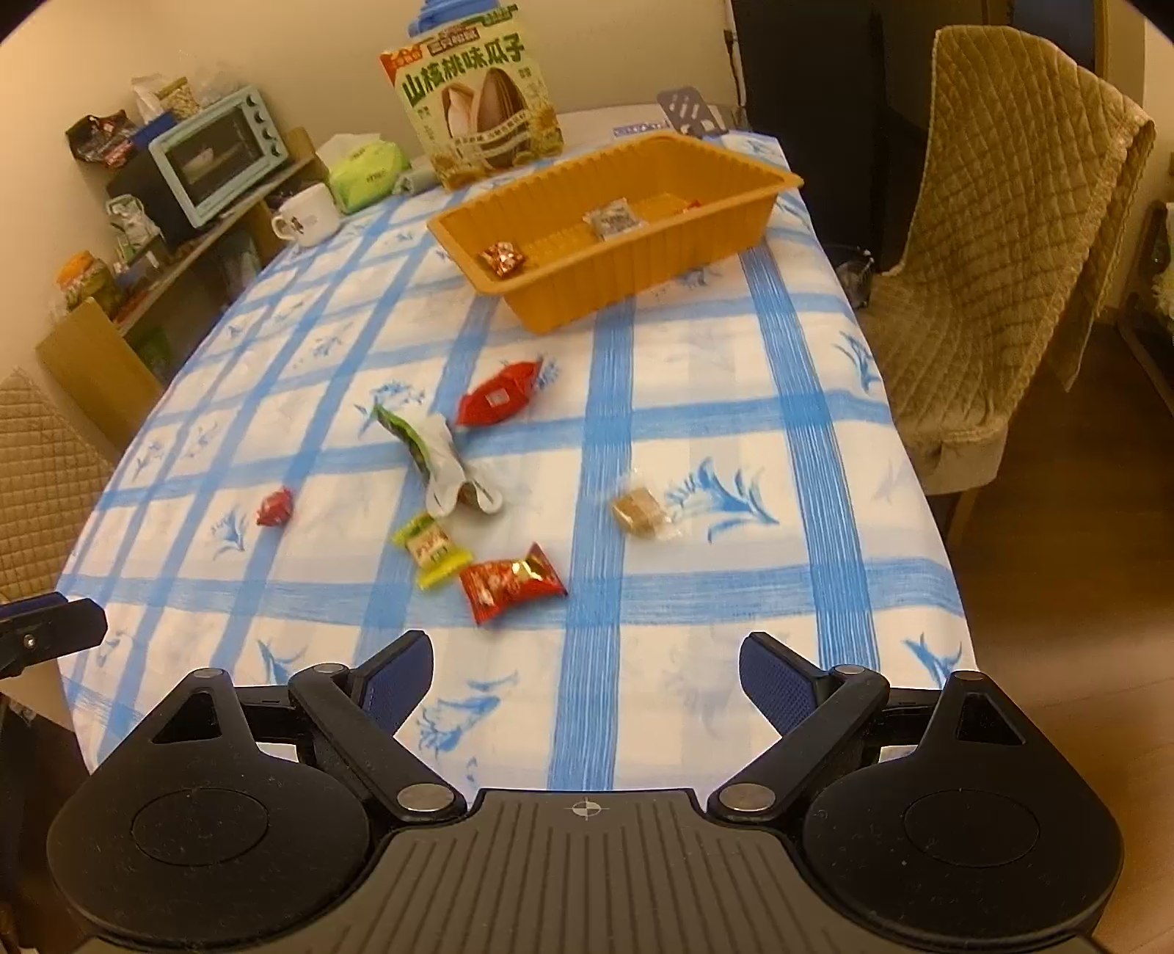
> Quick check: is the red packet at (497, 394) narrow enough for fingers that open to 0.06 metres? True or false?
True
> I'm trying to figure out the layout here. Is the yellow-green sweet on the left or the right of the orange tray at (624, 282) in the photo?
left
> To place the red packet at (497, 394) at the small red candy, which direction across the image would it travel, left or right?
left
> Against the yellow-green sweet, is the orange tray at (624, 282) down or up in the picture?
up
